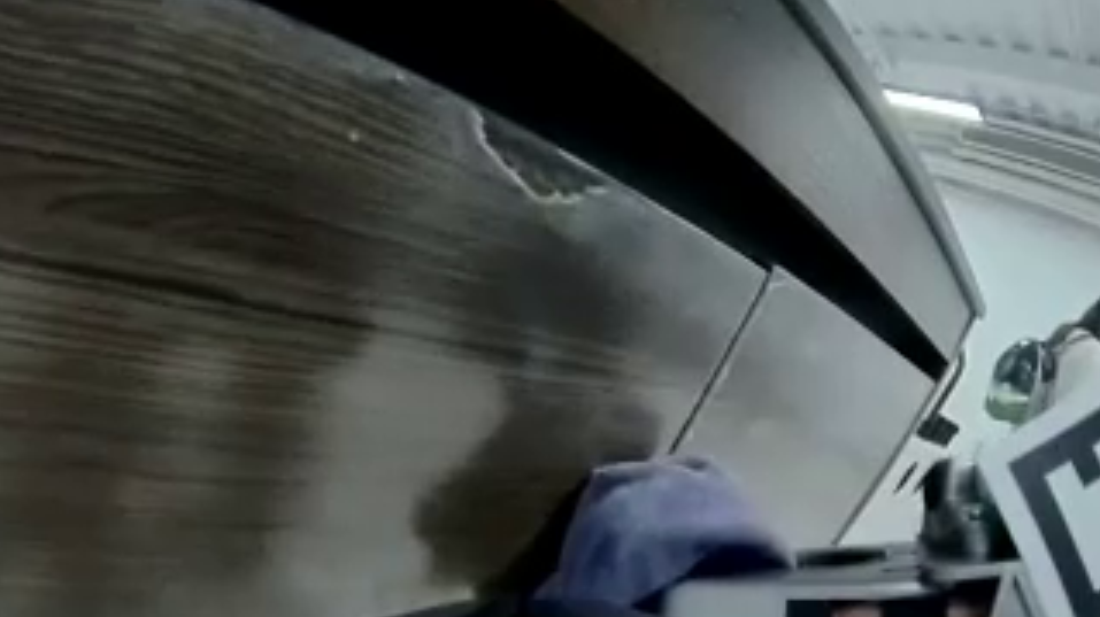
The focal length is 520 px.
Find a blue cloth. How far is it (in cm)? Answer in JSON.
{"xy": [667, 518], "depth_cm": 17.0}
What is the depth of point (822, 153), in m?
0.18
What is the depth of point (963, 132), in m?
3.08
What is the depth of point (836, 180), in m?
0.19
